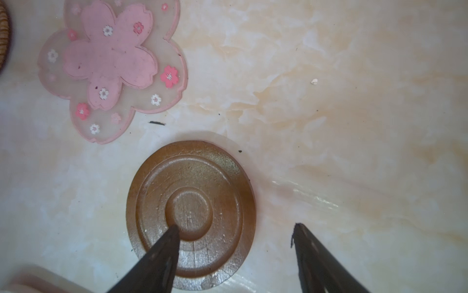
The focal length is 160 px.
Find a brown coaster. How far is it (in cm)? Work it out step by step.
Pixel: (191, 215)
Opposite edges: (139, 168), (245, 257)
Apparent span = √((245 - 139)² + (257 - 168)²) = 138 px
Real span ≈ 11.4 cm
Depth = focal length × real span / apparent span = 160 × 11.4 / 138 = 13.2 cm
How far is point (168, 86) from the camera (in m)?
0.150
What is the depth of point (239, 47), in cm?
14.5
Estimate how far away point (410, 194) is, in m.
0.123
